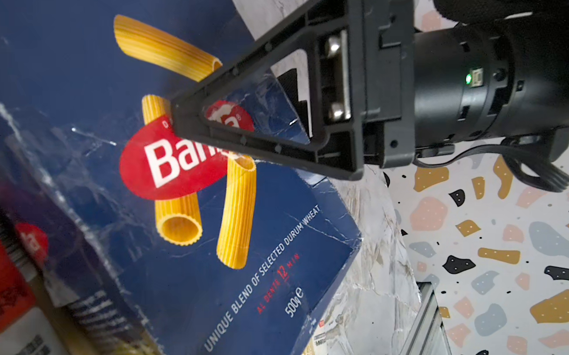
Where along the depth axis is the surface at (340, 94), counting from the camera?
11.8cm

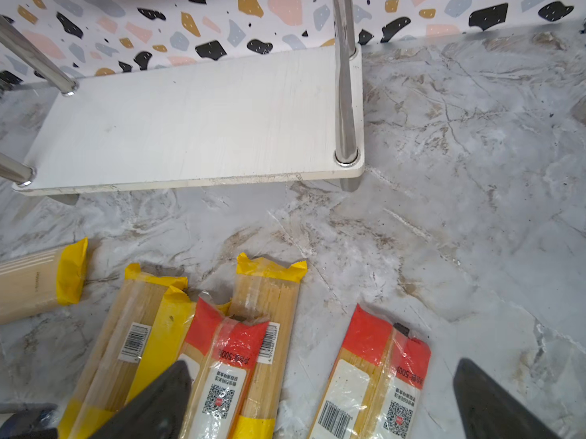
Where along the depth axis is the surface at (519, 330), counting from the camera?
25.2cm

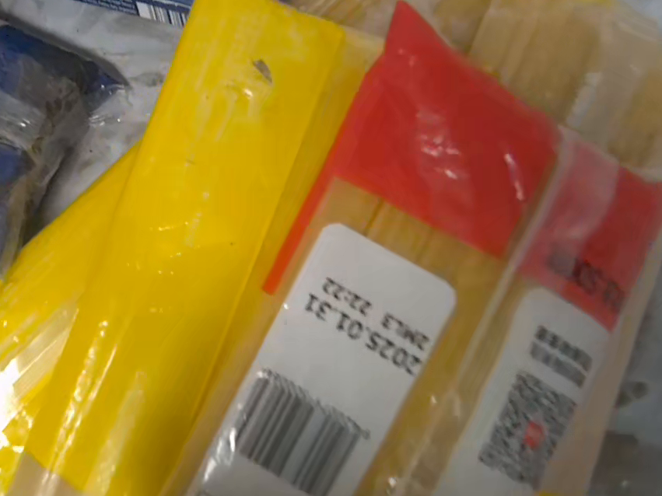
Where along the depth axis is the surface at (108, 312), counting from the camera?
14.1cm

